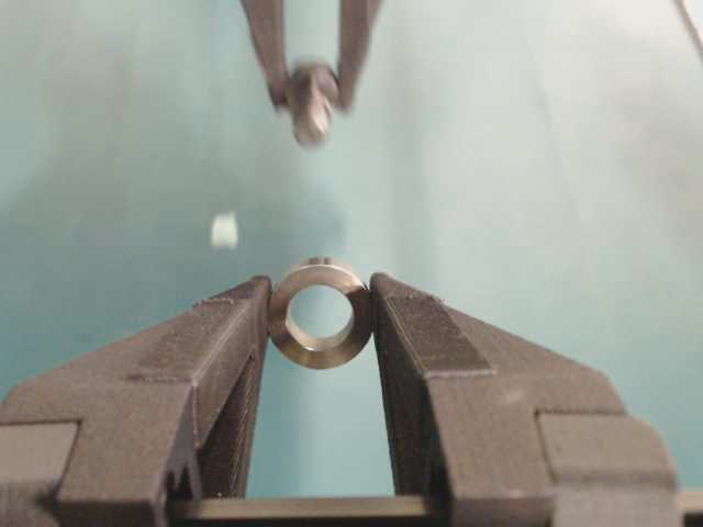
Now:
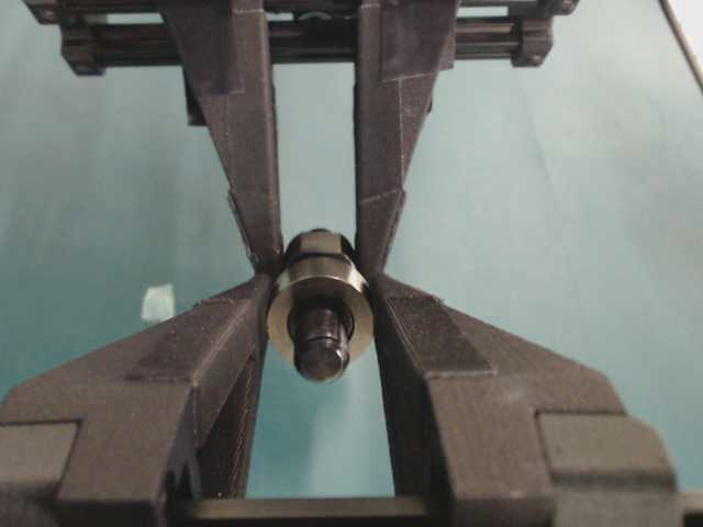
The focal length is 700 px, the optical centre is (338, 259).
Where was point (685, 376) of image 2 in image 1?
[656, 280]
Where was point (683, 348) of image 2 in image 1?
[655, 259]
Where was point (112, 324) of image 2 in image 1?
[197, 248]
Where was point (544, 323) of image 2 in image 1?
[537, 242]
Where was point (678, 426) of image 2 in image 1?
[648, 317]
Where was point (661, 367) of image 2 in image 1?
[636, 273]
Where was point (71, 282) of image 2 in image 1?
[163, 219]
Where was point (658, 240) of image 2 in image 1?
[636, 176]
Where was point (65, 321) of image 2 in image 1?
[161, 247]
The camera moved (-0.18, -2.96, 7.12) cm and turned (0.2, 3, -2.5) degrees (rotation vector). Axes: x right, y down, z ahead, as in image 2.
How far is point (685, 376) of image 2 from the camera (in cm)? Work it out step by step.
Match in image 1: (656, 280)
Lens distortion: small
With the camera's turn undone = (656, 280) rotated by (-0.2, -3, 2.5) degrees = (612, 295)
Shift in y = 295 - 376 = -81 px
Pixels from centre = 295 - 259 = 36 px
Depth = (focal length × move down - pixels from centre × move ahead) / shift = (700 × (-2.96) - 36 × 7.12) / (-81) = (-2072 - 256.32) / (-81) = -2328.32 / (-81) = 28.7 cm
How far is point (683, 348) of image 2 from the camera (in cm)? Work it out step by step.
Match in image 1: (655, 259)
Lens distortion: small
With the camera's turn undone = (655, 259) rotated by (-0.2, -3, 2.5) degrees = (611, 274)
Shift in y = 274 - 348 = -74 px
Pixels from centre = 274 - 259 = 15 px
Depth = (focal length × move down - pixels from centre × move ahead) / shift = (700 × (-2.96) - 15 × 7.12) / (-74) = (-2072 - 106.8) / (-74) = -2178.8 / (-74) = 29.4 cm
